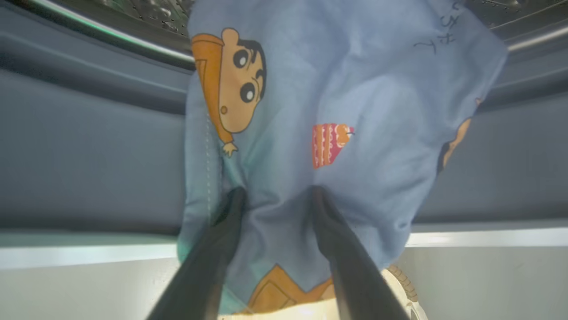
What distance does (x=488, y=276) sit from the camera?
0.380 metres

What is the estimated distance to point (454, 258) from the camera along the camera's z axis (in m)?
0.387

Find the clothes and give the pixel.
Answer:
(355,88)

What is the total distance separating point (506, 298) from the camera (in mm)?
373

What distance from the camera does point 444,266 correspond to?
385 mm

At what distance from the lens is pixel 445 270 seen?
384 millimetres

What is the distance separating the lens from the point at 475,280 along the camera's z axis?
380 mm
